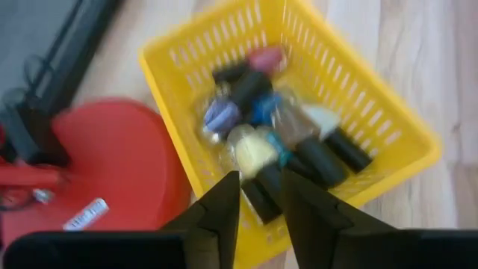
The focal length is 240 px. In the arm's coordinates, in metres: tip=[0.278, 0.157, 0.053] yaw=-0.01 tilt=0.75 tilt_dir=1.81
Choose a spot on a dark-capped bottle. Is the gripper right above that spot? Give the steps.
Dark-capped bottle: at (263, 196)
Where the gripper would land: (272, 191)
Gap right in the picture ≈ -0.006 m
Gap up in the picture ≈ -0.002 m
Picture right, in the arm's axes = (cos(yaw), sin(yaw)) = (cos(-0.01), sin(-0.01)) = (1.000, -0.010)
Picture up, in the arm's axes = (-sin(yaw), cos(yaw)) = (0.010, 1.000)
Move = gap right × picture right + gap up × picture up = -0.006 × (1.000, -0.010) + (-0.002) × (0.010, 1.000) = (-0.006, -0.002) m
Target = tip + move = (0.278, 0.157) + (-0.006, -0.002) = (0.272, 0.155) m
Distance to move = √((-0.006)² + (-0.002)²) = 0.006 m
Lined up (within 0.02 m)? 0.006 < 0.02, so yes
